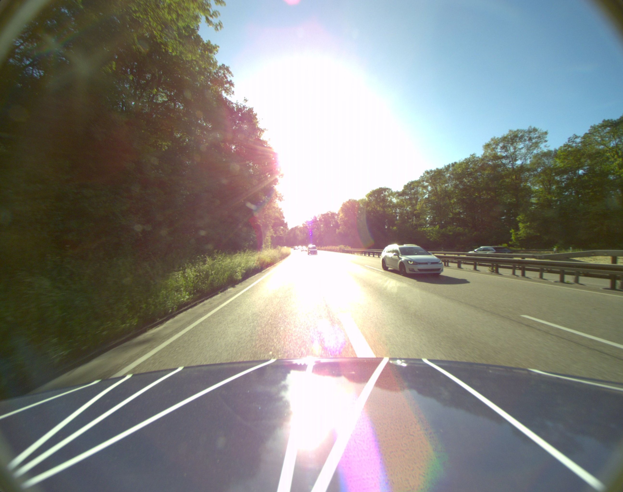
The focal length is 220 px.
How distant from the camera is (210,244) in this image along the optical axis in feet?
48.7

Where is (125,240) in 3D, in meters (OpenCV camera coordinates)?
(-6.51, -0.26, 7.59)

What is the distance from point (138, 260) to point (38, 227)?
3.16 metres

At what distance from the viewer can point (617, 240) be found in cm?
3136

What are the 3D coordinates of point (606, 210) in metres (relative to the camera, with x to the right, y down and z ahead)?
(43.62, -5.58, 32.44)

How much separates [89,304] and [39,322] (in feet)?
2.11

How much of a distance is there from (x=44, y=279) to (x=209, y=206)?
10672 millimetres

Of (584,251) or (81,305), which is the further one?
(584,251)

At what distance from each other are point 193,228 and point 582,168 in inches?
2810

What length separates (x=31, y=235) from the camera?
567 centimetres

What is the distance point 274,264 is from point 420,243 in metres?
53.8

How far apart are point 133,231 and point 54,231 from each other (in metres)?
2.33

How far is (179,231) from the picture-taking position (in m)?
11.6

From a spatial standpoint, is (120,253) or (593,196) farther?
(593,196)

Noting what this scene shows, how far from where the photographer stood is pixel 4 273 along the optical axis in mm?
4763

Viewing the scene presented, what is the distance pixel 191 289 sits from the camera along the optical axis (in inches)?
263

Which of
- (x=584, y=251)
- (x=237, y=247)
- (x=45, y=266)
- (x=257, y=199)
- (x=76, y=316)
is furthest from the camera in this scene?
(x=584, y=251)

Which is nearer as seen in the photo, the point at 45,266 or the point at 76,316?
the point at 76,316

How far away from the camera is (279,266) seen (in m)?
18.6

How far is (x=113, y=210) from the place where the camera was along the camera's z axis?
25.6 ft

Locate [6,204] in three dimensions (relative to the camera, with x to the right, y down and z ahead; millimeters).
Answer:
(-7809, -1121, 5576)

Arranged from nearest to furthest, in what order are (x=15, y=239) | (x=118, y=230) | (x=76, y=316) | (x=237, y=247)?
(x=76, y=316), (x=15, y=239), (x=118, y=230), (x=237, y=247)

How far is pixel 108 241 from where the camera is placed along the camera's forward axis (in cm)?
749
